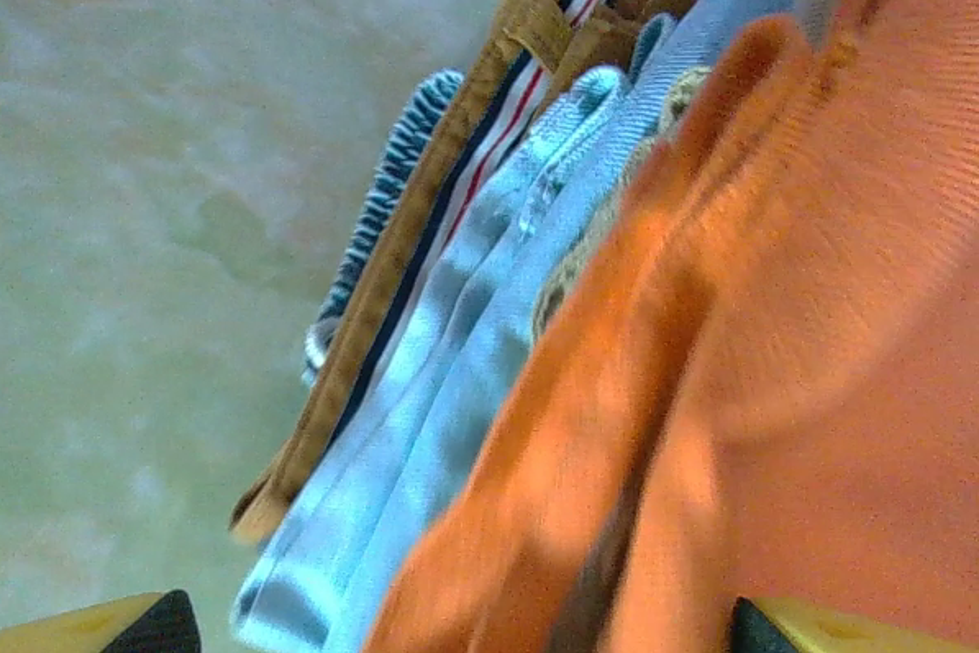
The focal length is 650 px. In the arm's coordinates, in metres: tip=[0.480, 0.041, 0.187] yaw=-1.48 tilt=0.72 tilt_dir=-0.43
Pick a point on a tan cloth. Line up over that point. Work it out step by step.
Tan cloth: at (373, 305)
Spot straight below the gripper: (402, 557)
Gap right in the picture ≈ 0.009 m (measured in the arm's xy plane; from this camera angle, the point appears left of the landing spot)
Gap up in the picture ≈ 0.060 m
Picture right, in the arm's axes = (cos(yaw), sin(yaw)) = (cos(-1.48), sin(-1.48)) = (0.091, -0.996)
Picture up, in the arm's axes = (-sin(yaw), cos(yaw)) = (0.996, 0.091)
Move = gap right × picture right + gap up × picture up = 0.009 × (0.091, -0.996) + 0.060 × (0.996, 0.091) = (0.061, -0.004) m
Goal = tip + move = (0.480, 0.041) + (0.061, -0.004) = (0.541, 0.037) m
Length of the move = √(0.061² + (-0.004)²) = 0.061 m
Already lined up (within 0.02 m)? 0.061 ≥ 0.02, so no
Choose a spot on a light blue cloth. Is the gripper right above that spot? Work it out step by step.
Light blue cloth: at (455, 388)
Spot straight below the gripper: (402, 557)
Gap right in the picture ≈ 0.023 m
Gap up in the picture ≈ 0.036 m
Picture right, in the arm's axes = (cos(yaw), sin(yaw)) = (cos(-1.48), sin(-1.48)) = (0.091, -0.996)
Picture up, in the arm's axes = (-sin(yaw), cos(yaw)) = (0.996, 0.091)
Move = gap right × picture right + gap up × picture up = 0.023 × (0.091, -0.996) + 0.036 × (0.996, 0.091) = (0.038, -0.020) m
Goal = tip + move = (0.480, 0.041) + (0.038, -0.020) = (0.518, 0.021) m
Length of the move = √(0.038² + (-0.020)²) = 0.043 m
Lined up (within 0.02 m)? 0.043 ≥ 0.02, so no
